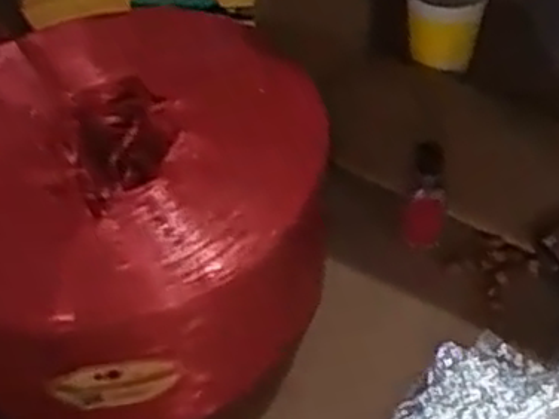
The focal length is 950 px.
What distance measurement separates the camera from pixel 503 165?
2.399 feet

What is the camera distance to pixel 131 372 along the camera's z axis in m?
0.537

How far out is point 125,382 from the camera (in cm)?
54.2

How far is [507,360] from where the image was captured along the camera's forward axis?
594 millimetres

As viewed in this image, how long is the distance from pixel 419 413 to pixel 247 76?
27.6 cm

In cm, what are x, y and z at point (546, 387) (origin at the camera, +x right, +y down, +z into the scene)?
(16.2, 10.8, 56.8)

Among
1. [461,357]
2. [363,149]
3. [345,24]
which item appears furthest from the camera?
[345,24]

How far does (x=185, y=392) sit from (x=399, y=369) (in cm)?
16.9

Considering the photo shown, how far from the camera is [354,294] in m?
0.669

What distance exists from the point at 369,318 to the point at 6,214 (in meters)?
0.258

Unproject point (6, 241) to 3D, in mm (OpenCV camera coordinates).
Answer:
(-182, 21, 655)

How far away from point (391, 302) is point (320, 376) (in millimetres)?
75

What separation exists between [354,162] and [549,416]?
27.3 cm

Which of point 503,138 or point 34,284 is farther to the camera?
point 503,138

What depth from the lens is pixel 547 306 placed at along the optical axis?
647mm

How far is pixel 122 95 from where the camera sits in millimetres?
632

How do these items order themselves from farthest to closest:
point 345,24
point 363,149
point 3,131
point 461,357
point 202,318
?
point 345,24, point 363,149, point 3,131, point 461,357, point 202,318

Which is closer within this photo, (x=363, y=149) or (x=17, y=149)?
(x=17, y=149)

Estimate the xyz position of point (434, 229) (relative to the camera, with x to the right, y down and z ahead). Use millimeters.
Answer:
(110, 14, 668)

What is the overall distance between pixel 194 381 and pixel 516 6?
1.158 ft

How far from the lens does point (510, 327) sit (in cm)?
64.8

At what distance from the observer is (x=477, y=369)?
597mm

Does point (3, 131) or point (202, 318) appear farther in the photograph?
point (3, 131)
